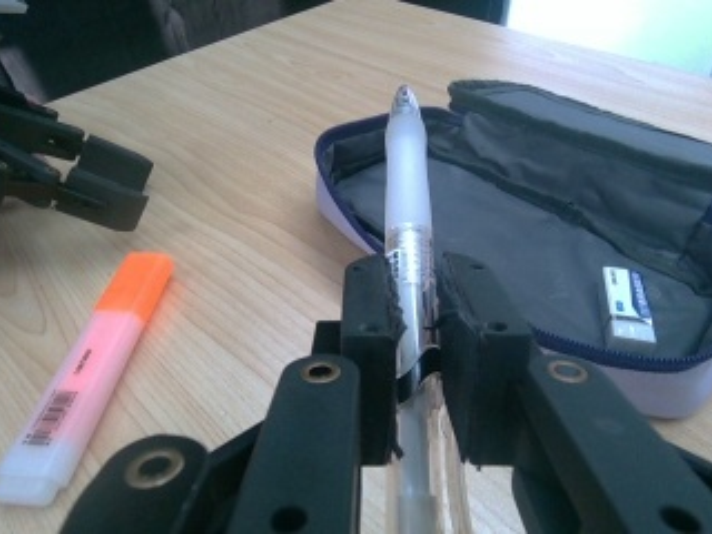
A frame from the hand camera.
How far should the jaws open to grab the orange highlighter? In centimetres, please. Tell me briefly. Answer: About 2.3 cm, judging by the image.
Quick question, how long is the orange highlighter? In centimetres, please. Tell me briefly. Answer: It comes to about 12.0 cm.
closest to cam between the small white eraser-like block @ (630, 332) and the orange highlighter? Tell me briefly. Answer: The orange highlighter.
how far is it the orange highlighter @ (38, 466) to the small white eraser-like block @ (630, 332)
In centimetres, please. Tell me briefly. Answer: Approximately 23.5 cm.
